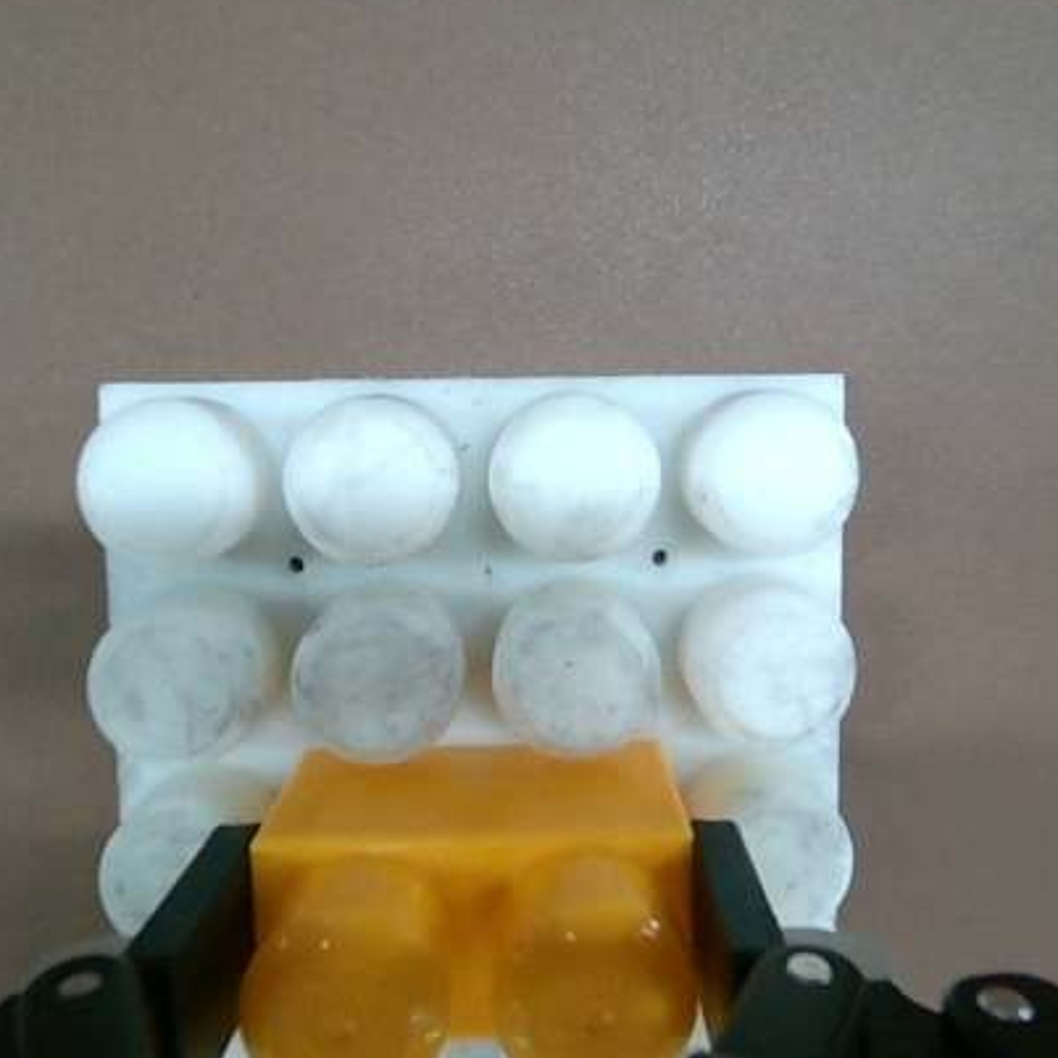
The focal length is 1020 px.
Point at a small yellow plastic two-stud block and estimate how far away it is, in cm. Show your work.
Location: (472, 932)
Opposite edges: (256, 921), (693, 921)
Span in pixels = 693 − 256 = 437 px
Actual span ≈ 6.0 cm
Depth = focal length × actual span / span in pixels = 1020 × 6.0 / 437 = 14.0 cm
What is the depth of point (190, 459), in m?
0.159
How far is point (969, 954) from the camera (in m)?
0.191
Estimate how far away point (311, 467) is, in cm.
15.9
